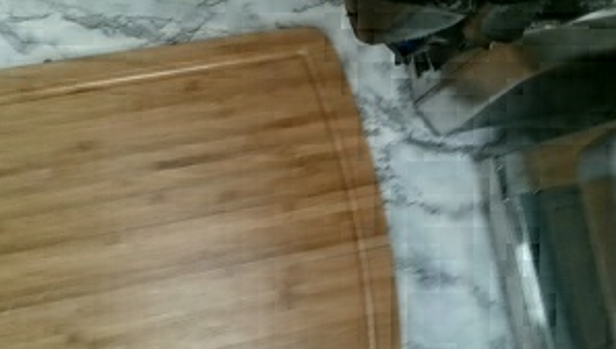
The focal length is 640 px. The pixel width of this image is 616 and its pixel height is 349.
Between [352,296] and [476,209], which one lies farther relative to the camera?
[476,209]

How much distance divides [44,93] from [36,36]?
51 mm

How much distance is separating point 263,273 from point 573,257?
0.679 feet

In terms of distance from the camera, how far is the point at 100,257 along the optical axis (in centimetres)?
42.9

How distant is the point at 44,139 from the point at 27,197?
1.59 inches

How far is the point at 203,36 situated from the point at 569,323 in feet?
1.07

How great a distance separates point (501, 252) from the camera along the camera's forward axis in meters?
0.44

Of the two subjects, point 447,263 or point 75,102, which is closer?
point 75,102

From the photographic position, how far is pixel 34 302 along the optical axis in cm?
42.1

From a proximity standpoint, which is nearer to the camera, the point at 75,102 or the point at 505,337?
the point at 75,102

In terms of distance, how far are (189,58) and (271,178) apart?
103 millimetres

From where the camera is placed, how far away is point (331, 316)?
44.1 centimetres

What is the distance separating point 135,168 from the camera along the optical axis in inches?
17.25

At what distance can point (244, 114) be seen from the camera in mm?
452

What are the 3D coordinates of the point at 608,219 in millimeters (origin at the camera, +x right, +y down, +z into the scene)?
(124, 19, 263)

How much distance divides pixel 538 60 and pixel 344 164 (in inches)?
6.62

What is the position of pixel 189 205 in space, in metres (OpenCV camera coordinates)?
(-0.082, 0.021, 0.439)

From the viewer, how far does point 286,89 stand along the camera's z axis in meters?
0.46

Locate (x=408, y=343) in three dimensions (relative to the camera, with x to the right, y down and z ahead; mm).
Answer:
(73, 123, 463)

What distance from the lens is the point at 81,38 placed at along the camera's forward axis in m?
0.46

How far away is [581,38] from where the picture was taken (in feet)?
1.03
